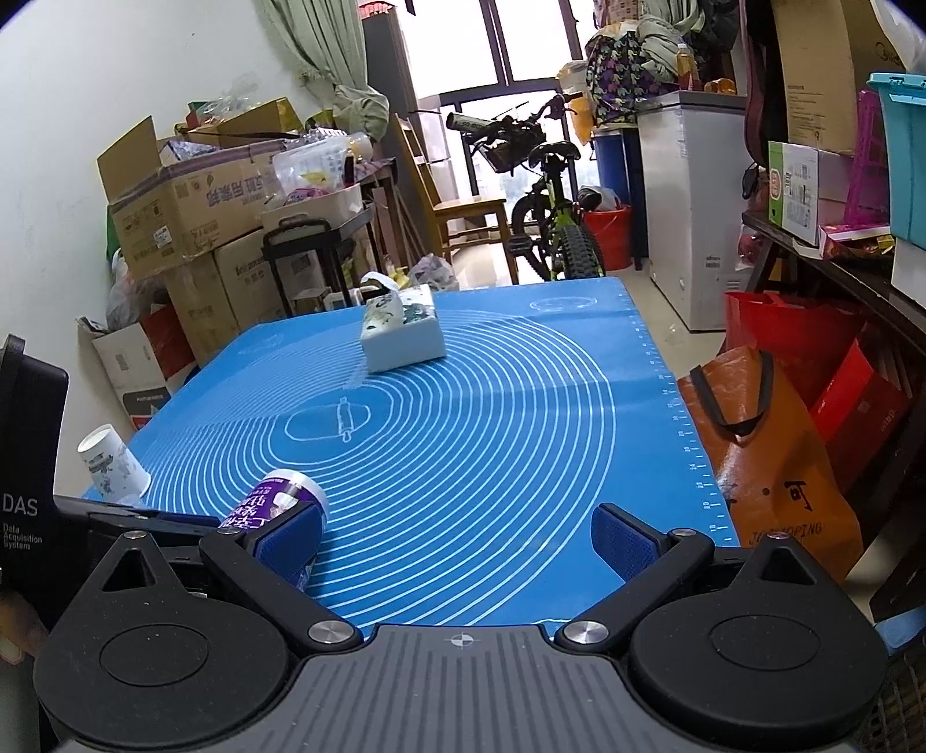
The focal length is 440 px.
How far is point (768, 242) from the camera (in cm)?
81.3
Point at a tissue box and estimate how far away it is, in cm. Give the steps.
Location: (393, 341)
Endpoints: (360, 338), (436, 319)
Size in the image = sqrt((436 - 360)^2 + (338 - 319)^2) = 78 px
Actual size ≈ 8.4 cm
Depth = focal length * actual size / size in the image = 440 * 8.4 / 78 = 47.4 cm
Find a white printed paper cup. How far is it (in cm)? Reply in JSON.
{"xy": [117, 474], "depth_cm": 33.4}
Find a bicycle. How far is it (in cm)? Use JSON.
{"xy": [567, 249], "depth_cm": 73.5}
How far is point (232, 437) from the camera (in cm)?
42.3
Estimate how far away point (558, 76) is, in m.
2.016
